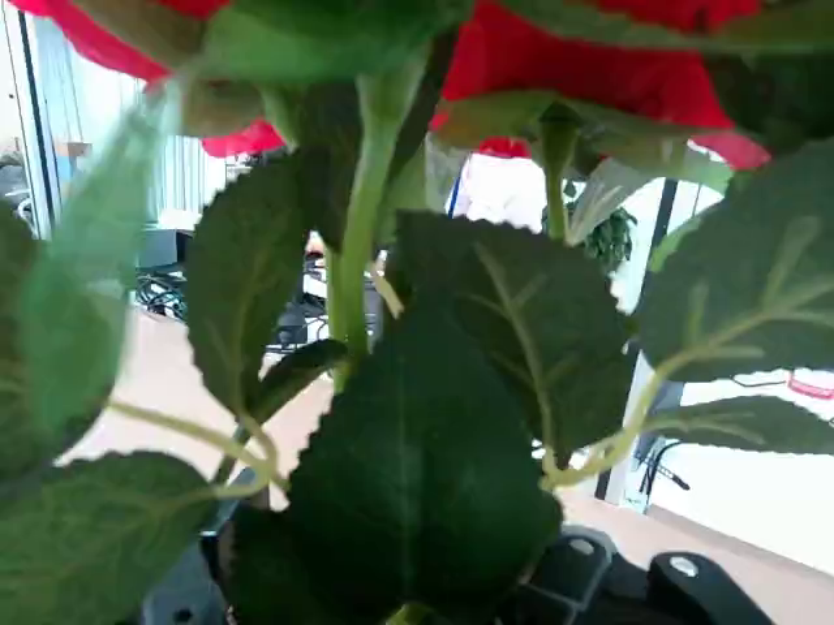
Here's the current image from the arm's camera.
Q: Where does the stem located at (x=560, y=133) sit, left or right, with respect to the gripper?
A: With the gripper as reference, the stem located at (x=560, y=133) sits to the right.
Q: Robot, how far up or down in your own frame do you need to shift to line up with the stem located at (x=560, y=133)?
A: The vertical component of the stem located at (x=560, y=133)'s offset from the gripper axis, in the wrist image, is 0.099 m up.
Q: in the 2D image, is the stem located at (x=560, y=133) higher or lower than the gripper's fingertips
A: The stem located at (x=560, y=133) is higher in the 2D image.
